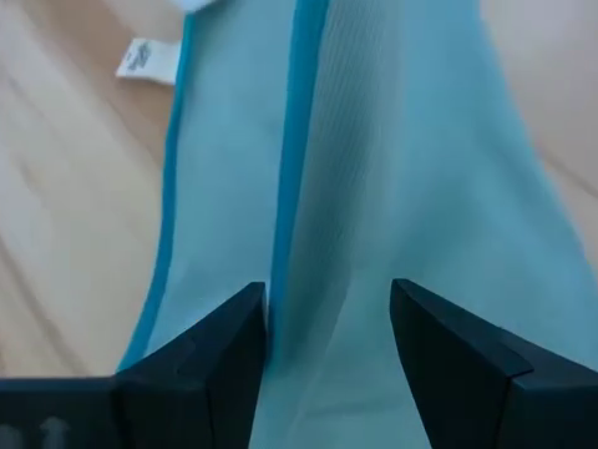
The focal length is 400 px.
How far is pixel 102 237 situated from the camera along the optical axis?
0.587ft

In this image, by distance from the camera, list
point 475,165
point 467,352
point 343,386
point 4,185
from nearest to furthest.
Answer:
point 467,352, point 343,386, point 475,165, point 4,185

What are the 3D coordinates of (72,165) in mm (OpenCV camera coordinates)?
(-110, -29, 193)

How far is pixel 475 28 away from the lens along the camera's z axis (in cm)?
19.2

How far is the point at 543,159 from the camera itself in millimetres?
174

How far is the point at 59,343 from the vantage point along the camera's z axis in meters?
0.17

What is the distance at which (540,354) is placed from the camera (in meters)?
0.07

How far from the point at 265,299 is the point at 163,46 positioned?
0.17 m

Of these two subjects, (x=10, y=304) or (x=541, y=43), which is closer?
(x=10, y=304)

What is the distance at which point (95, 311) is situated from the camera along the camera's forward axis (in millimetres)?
168

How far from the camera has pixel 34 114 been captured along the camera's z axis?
0.20 metres

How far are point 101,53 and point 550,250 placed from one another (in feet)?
0.77

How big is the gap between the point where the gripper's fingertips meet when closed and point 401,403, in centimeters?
6.6

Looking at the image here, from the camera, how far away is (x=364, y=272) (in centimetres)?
16.0

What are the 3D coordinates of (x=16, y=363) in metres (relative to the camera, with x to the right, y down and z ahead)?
(-0.118, 0.058, 0.164)

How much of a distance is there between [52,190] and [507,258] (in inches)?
8.01

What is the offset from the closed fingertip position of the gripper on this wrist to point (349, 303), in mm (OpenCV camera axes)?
(12, 11, 48)

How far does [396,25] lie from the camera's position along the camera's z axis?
0.625ft

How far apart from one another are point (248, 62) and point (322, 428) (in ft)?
0.54

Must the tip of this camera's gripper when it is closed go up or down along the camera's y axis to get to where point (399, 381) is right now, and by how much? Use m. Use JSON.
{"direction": "down", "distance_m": 0.038}

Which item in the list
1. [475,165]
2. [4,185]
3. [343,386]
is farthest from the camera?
[4,185]

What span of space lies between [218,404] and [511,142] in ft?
0.53

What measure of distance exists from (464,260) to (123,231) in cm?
14.6

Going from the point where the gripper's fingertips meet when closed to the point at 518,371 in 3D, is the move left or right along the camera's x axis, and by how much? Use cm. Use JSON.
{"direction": "right", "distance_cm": 2.5}

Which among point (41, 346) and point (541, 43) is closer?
point (41, 346)

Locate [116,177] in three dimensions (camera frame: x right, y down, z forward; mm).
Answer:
(-86, -22, 188)
